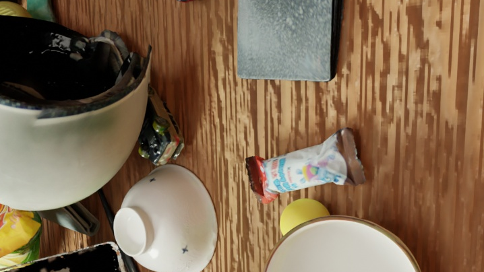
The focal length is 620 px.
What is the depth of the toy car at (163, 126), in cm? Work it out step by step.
Opposite edges: (154, 89), (140, 156)
Actual size ≈ 6.8 cm
Size in pixels = √((154 − 140)² + (156 − 89)²) = 68 px
Distance from the camera = focal length × actual size ÷ size in pixels = 620 × 6.8 ÷ 68 = 62.0 cm
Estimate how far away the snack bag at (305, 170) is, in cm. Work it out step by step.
Opposite edges: (249, 184), (357, 153)
Actual size ≈ 9.0 cm
Size in pixels = √((357 − 249)² + (184 − 153)²) = 112 px
Distance from the camera = focal length × actual size ÷ size in pixels = 620 × 9.0 ÷ 112 = 49.8 cm
